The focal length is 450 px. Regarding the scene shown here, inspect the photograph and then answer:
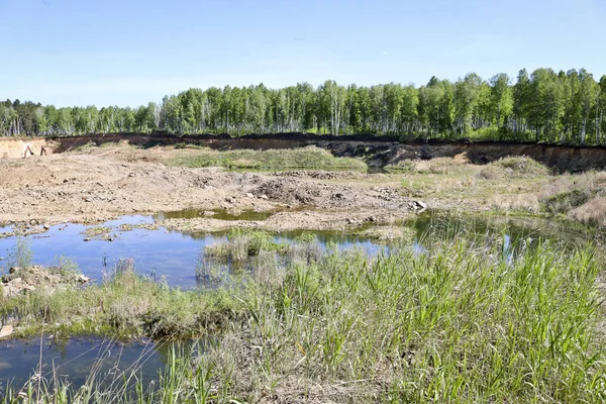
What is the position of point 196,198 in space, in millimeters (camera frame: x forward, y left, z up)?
(31562, 7409, 246)

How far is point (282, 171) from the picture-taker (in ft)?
166

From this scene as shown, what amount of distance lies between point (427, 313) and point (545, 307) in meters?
1.53

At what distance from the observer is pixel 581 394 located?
16.0ft

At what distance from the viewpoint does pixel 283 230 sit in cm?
2256

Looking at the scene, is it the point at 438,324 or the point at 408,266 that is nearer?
the point at 438,324

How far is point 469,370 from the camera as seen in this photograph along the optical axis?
5.66 m

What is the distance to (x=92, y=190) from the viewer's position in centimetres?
3002

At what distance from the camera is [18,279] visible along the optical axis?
12797 millimetres

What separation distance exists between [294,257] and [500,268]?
9179 millimetres

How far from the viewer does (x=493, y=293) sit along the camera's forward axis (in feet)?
20.6

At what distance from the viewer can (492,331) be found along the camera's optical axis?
244 inches

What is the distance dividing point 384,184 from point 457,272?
1250 inches

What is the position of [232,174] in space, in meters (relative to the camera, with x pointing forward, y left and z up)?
(38.94, 6.02, 2.38)

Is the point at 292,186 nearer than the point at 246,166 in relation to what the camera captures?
Yes

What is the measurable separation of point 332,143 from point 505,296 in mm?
58678

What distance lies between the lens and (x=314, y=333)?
644cm

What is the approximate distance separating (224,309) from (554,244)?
8837 mm

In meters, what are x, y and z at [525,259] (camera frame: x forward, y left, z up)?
(7.50, -3.68, -0.94)

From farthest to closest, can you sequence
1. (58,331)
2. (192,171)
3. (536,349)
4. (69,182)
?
1. (192,171)
2. (69,182)
3. (58,331)
4. (536,349)

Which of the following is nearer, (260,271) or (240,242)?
(260,271)

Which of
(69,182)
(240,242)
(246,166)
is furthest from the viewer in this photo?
(246,166)

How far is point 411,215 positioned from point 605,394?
877 inches
